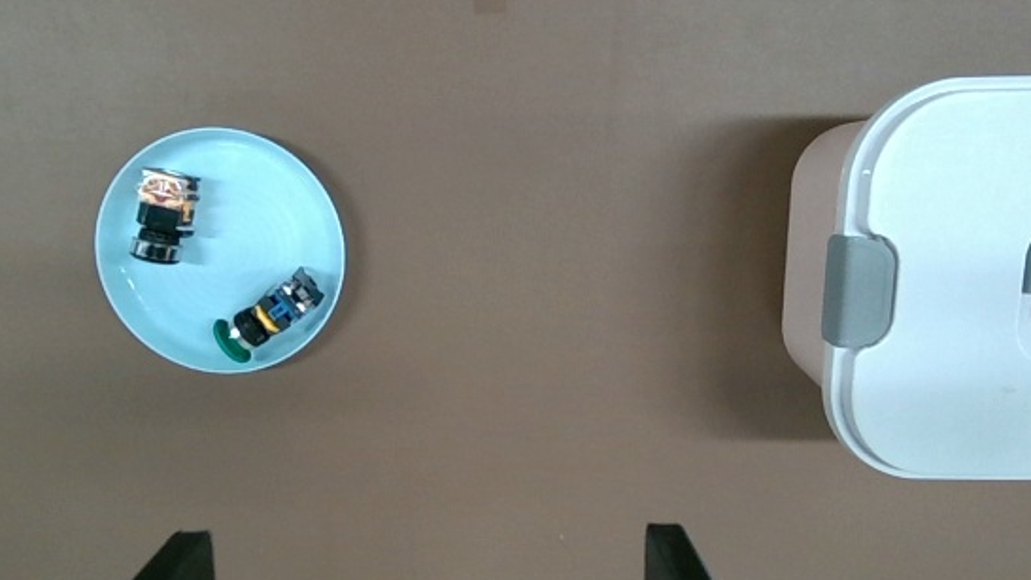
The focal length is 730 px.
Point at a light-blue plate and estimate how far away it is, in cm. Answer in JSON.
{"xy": [267, 225], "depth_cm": 55.6}
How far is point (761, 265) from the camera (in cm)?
56.7
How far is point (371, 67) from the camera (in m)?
0.538
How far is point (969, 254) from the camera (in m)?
0.411
